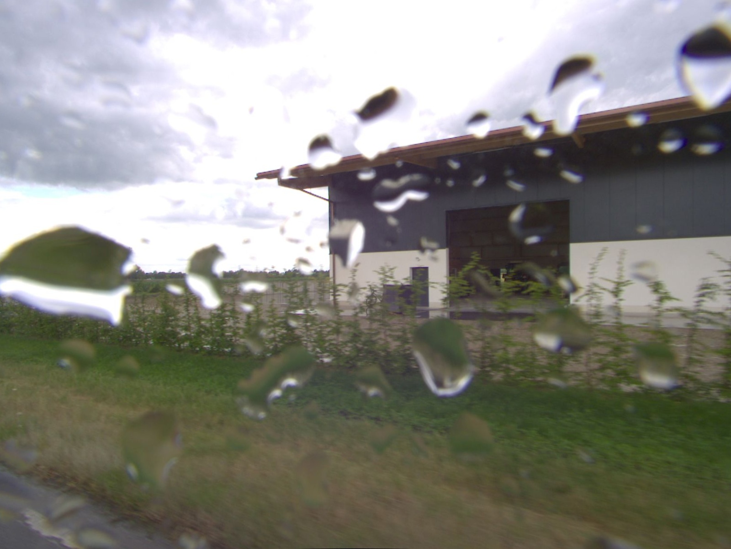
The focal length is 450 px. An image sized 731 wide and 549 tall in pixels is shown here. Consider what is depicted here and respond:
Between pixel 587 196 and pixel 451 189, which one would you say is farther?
pixel 451 189

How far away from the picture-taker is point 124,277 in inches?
448

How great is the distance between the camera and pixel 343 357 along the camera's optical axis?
8.11m

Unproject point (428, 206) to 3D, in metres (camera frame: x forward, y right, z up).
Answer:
(24.67, 3.44, 3.58)

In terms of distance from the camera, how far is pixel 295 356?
28.6ft

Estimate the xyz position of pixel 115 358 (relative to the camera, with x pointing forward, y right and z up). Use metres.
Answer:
(10.26, -5.83, -1.88)

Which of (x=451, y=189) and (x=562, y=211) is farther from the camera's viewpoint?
(x=562, y=211)

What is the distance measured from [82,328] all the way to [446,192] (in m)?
17.8

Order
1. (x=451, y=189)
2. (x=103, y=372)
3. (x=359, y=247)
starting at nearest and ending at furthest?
(x=103, y=372) → (x=451, y=189) → (x=359, y=247)

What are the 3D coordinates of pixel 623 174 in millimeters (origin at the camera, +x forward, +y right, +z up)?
(20170, 11350, 4192)

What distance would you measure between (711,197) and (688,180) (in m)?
1.08

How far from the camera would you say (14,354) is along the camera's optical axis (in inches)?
446

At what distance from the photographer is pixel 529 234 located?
42947 mm

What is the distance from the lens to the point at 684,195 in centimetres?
1911

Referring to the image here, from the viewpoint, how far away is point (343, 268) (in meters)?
27.3

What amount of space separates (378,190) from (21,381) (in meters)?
20.9

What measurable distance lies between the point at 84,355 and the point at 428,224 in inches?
703

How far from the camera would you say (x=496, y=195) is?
75.0 feet

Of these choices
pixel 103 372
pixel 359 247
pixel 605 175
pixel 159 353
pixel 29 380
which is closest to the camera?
pixel 29 380

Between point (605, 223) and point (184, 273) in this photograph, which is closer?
point (184, 273)

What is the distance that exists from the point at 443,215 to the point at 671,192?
998cm

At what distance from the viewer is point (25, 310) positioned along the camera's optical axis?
47.5ft

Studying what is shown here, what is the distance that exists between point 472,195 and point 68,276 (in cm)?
1813
